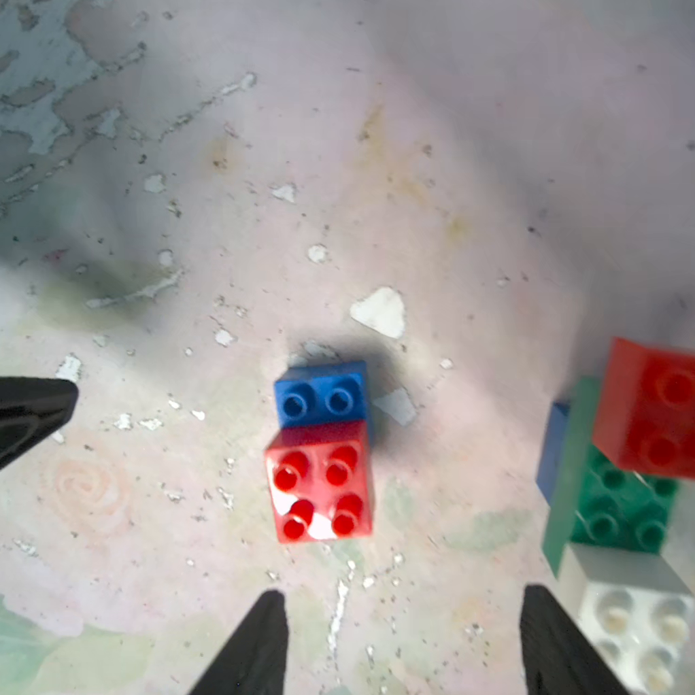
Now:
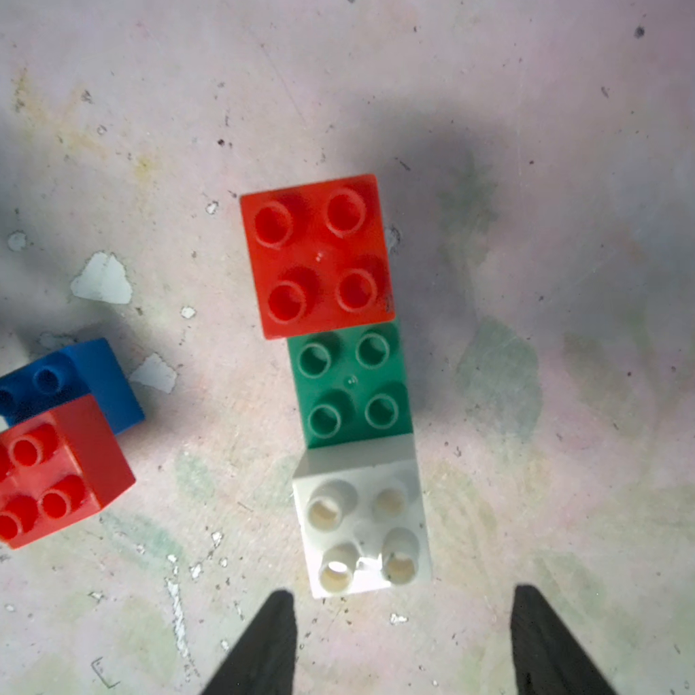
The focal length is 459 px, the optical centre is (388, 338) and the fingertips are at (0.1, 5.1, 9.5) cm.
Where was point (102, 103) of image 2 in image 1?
[439, 160]
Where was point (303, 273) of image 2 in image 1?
[685, 434]
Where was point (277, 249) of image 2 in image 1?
[675, 409]
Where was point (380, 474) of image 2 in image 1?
[659, 598]
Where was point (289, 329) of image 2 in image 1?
[650, 474]
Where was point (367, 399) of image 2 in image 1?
[642, 520]
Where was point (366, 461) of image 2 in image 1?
[648, 582]
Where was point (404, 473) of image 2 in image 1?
[679, 604]
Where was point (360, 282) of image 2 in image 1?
out of view
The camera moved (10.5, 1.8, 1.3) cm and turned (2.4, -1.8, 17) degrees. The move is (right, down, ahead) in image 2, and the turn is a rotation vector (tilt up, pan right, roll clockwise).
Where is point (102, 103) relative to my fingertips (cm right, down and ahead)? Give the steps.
In image 1: (439, 160)
Lens distortion: small
Corrected for the turn = (439, 160) rotated by (-2.4, 1.8, -17) degrees = (402, 172)
Shift in x = 402 - 102 = 300 px
Pixels from centre = 402 - 388 = 14 px
Depth = (focal length * move right - pixels from centre * move ahead) / shift = (459 * 10.5 - 14 * 1.3) / 300 = (4819.5 - 18.2) / 300 = 4801.3 / 300 = 16.0 cm
Right of the camera: about -10.0 cm
Down from the camera: about -7.7 cm
Offset = (right, down, depth) - fingertips = (-10.0, -7.7, 16.0) - (0.1, 5.1, 9.5) = (-10.1, -12.8, 6.5) cm
Between the fingers? no
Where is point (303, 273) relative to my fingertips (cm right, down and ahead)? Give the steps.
In image 1: (685, 434)
Lens distortion: small
Corrected for the turn = (685, 434) rotated by (-2.4, 1.8, -17) degrees = (726, 360)
Shift in x = 726 - 303 = 423 px
Pixels from centre = 726 - 388 = 338 px
Depth = (focal length * move right - pixels from centre * move ahead) / shift = (459 * 10.5 - 338 * 1.3) / 423 = (4819.5 - 439.4) / 423 = 4380.1 / 423 = 10.4 cm
Right of the camera = (x - centre x) * depth / focal length = (303 - 388) * 10.4 / 459 = -1.9 cm
Down from the camera = (y - centre y) * depth / focal length = (273 - 338) * 10.4 / 459 = -1.5 cm
Offset = (right, down, depth) - fingertips = (-1.9, -1.5, 10.4) - (0.1, 5.1, 9.5) = (-2.0, -6.6, 0.9) cm
Between the fingers? no
